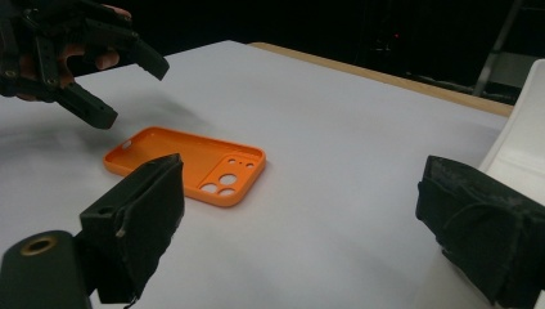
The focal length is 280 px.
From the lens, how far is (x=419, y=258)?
0.191m

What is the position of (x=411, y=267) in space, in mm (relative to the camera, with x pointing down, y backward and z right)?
(76, -186, 94)

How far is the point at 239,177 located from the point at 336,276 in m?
0.121

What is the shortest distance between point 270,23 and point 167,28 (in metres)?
0.625

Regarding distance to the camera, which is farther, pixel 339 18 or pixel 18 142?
pixel 339 18

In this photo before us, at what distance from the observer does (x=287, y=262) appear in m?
0.191

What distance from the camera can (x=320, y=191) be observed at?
246 mm

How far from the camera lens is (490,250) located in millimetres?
63

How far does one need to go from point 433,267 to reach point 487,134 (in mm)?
217

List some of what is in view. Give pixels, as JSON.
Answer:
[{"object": "case", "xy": [187, 165]}]

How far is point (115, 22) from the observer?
279mm

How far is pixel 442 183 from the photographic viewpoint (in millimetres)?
77

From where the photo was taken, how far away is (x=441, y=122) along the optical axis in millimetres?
341

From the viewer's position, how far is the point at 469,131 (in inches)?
12.72

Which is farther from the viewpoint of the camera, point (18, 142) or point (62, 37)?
point (18, 142)

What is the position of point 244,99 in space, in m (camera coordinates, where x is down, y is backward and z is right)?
(-0.077, -0.402, -0.039)

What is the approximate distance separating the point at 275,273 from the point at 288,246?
0.023 m

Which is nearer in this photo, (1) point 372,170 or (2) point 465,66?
(1) point 372,170
